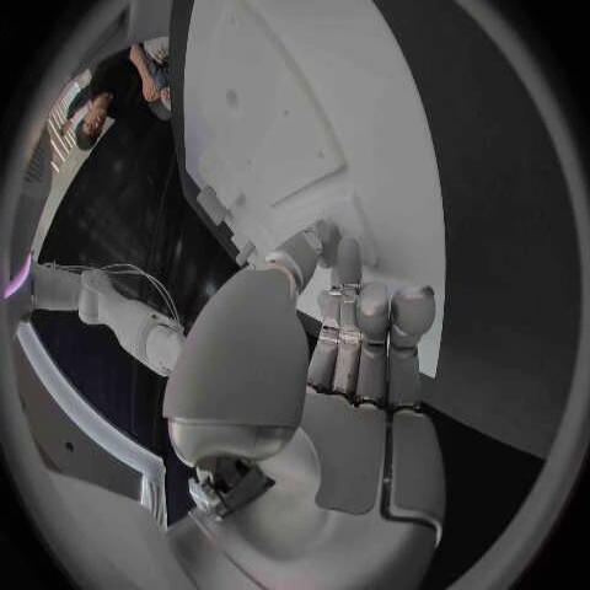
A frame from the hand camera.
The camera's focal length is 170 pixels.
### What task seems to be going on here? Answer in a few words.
Gripping a pale panel

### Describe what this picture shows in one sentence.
A fisheye view shows a grey robotic hand with its thumb and fingers at the edge of a large pale panel, with another robot arm and people in the background at the left.

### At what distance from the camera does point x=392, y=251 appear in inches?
4.2

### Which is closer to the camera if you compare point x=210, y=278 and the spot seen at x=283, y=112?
spot seen at x=283, y=112

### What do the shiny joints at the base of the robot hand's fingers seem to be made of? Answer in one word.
Metal

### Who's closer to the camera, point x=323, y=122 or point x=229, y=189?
point x=323, y=122

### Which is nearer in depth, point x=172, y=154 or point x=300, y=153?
point x=300, y=153

